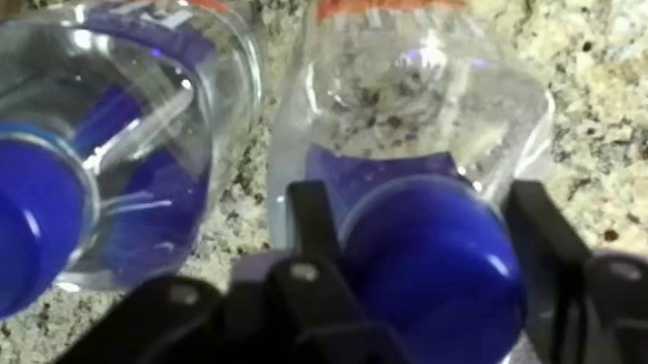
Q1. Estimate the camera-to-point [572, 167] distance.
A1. It's 312 millimetres away.

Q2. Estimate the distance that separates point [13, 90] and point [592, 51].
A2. Close to 211 millimetres.

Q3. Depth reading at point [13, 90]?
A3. Depth: 165 millimetres.

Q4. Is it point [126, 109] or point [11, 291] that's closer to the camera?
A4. Closer: point [11, 291]

